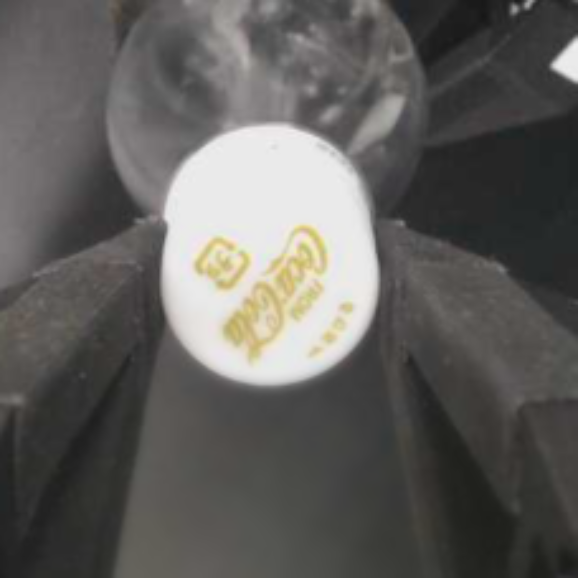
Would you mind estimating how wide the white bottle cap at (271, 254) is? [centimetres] Approximately 2.8 centimetres.
